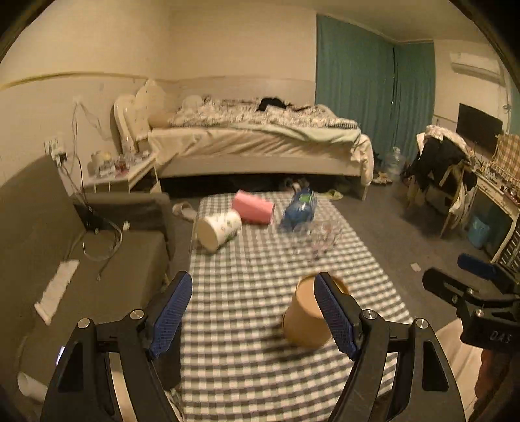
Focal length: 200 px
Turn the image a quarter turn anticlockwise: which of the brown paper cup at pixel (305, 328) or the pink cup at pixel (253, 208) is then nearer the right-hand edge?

The brown paper cup.

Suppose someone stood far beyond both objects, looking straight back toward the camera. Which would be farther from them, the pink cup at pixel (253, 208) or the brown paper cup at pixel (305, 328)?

The brown paper cup.

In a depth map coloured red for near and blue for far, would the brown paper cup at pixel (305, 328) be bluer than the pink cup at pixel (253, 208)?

No.

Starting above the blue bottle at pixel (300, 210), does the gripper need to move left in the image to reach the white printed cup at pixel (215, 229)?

Yes.

